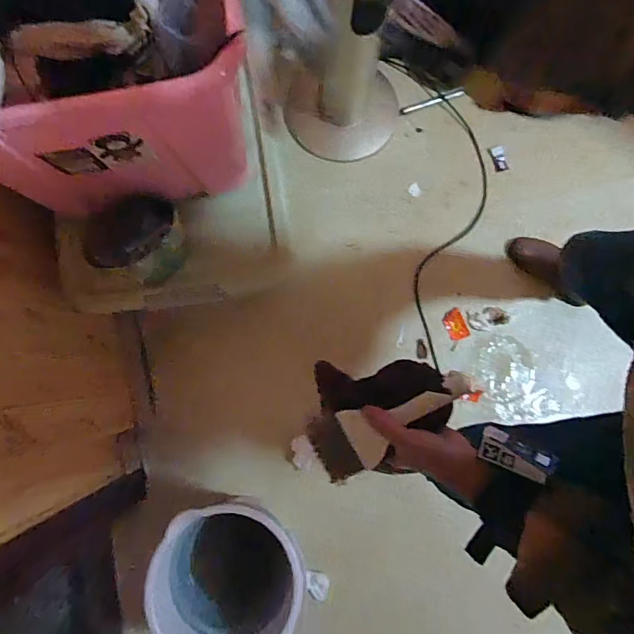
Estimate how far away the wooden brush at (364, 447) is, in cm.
50.7
